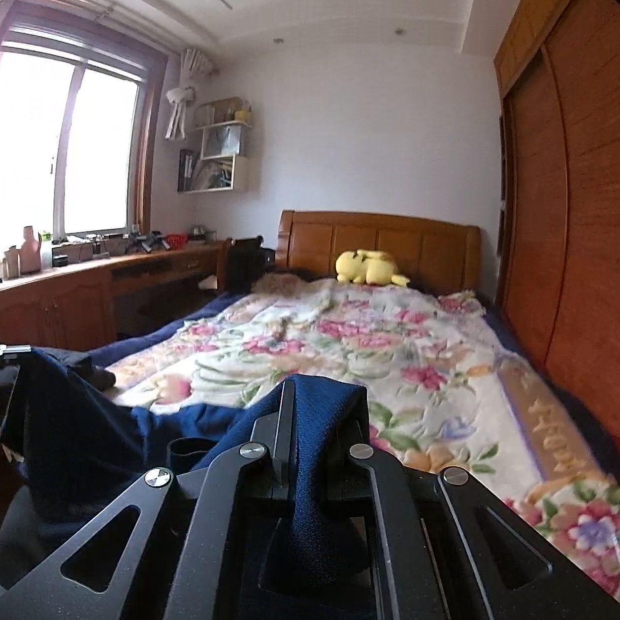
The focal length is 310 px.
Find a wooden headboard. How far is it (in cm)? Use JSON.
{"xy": [437, 253], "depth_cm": 187.6}
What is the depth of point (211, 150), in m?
2.05
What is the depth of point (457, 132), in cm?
168.2
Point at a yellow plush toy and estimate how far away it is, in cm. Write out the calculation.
Pixel: (360, 267)
Edge pixels: (335, 264), (397, 269)
Size in the image = √((397 - 335)² + (269 - 264)²) = 62 px
Actual size ≈ 38.4 cm
Distance from the camera = focal length × actual size / size in the image = 310 × 38.4 / 62 = 192.0 cm
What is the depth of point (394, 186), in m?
1.92
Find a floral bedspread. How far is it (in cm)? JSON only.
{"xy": [451, 397], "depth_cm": 81.4}
